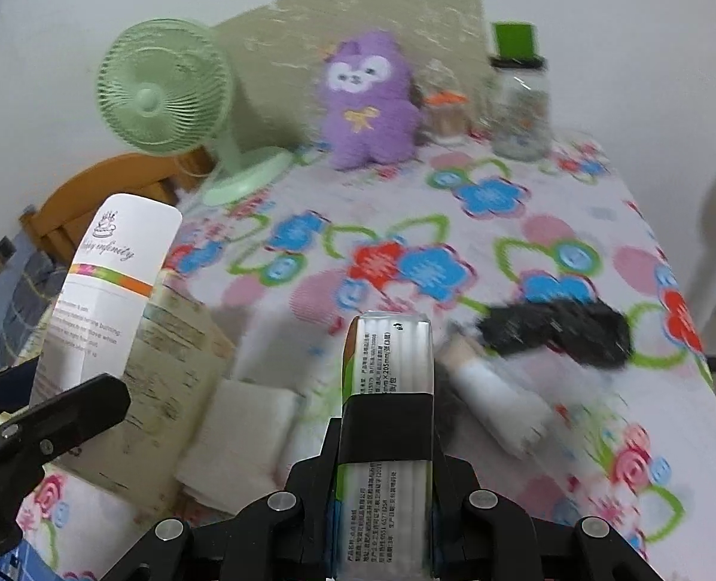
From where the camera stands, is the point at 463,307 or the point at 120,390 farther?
the point at 463,307

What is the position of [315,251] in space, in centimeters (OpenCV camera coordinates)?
(-4.4, -4.1, 38.0)

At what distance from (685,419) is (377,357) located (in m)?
0.228

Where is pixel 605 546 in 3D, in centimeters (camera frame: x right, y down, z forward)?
(5.0, 5.0, 4.8)

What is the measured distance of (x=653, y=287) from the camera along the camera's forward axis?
0.241 metres

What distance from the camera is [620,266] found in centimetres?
26.8

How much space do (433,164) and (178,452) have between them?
438 millimetres

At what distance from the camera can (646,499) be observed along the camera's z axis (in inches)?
5.38

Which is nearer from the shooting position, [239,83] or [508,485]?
[508,485]

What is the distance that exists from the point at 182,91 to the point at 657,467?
1.946ft

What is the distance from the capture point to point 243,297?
1.167 feet

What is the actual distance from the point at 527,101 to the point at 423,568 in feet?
1.548

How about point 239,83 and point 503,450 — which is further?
point 239,83

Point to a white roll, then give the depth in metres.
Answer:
(496, 400), 0.194 metres

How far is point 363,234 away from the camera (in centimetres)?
38.1

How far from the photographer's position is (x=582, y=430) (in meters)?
0.182

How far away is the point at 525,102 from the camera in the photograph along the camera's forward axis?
377 mm

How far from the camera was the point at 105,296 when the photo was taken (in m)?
0.116
